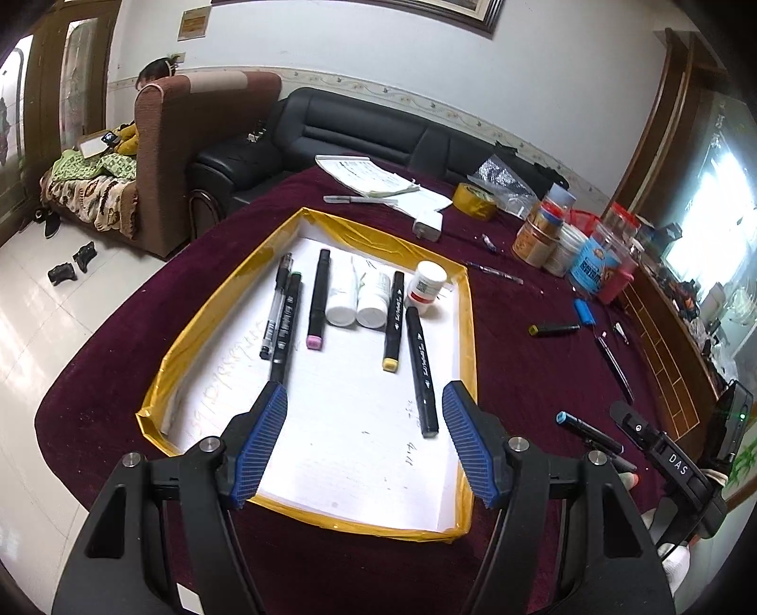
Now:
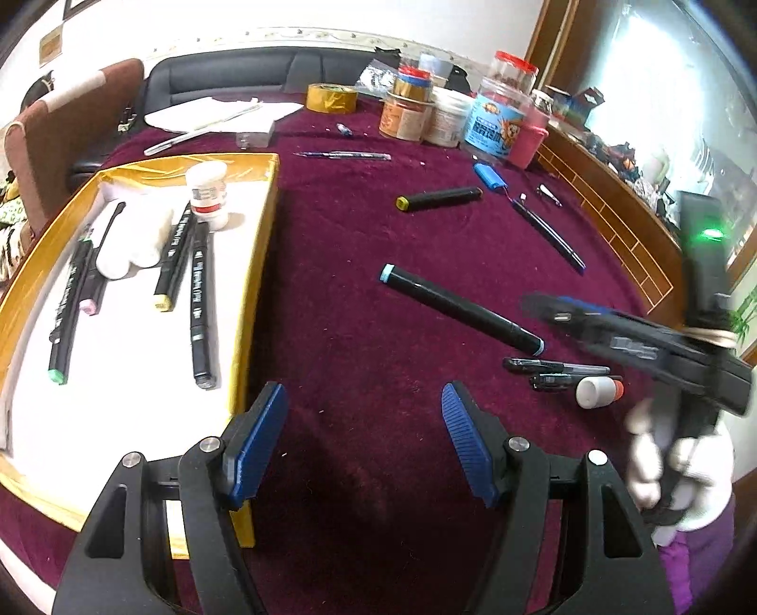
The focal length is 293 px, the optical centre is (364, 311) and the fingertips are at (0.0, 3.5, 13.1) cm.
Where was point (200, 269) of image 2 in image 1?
[423, 349]
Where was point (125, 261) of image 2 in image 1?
[351, 316]
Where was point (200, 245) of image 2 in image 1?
[420, 329]
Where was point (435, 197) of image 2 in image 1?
[552, 329]
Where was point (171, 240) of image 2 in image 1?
[394, 314]
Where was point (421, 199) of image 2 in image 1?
[545, 330]
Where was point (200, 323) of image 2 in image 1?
[429, 391]
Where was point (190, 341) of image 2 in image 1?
[421, 402]
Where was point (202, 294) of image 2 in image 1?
[427, 370]
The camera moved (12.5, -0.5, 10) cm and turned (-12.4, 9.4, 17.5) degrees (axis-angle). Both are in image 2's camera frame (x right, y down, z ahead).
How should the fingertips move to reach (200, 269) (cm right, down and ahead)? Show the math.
In image 1: (423, 349)
Lens distortion: too large to triangulate
Depth by eye ~ 17.9 cm
Right of the camera ~ -11.4 cm
Down from the camera ~ -2.9 cm
From the fingertips = (right, down, depth) - fingertips = (-11.4, -2.9, 17.9) - (0.0, 3.5, 13.1) = (-11.4, -6.4, 4.8) cm
Between the fingers? no
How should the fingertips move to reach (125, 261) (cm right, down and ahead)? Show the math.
In image 1: (351, 316)
Lens distortion: too large to triangulate
Depth by eye ~ 16.8 cm
Right of the camera ~ -18.5 cm
Down from the camera ~ -3.9 cm
From the fingertips = (right, down, depth) - fingertips = (-18.5, -3.9, 16.8) - (0.0, 3.5, 13.1) = (-18.5, -7.4, 3.7) cm
Between the fingers? no
